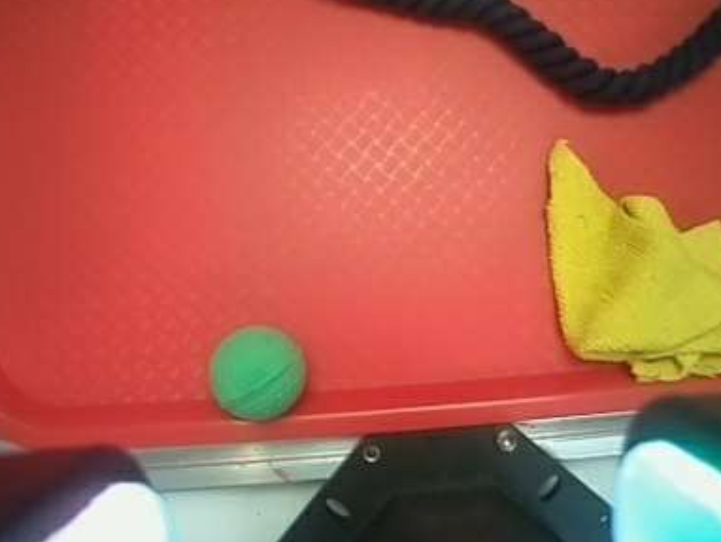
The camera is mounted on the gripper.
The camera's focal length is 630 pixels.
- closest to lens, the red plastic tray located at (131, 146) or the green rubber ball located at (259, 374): green rubber ball
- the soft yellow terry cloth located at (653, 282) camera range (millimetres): 261
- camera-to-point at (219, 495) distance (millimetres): 290
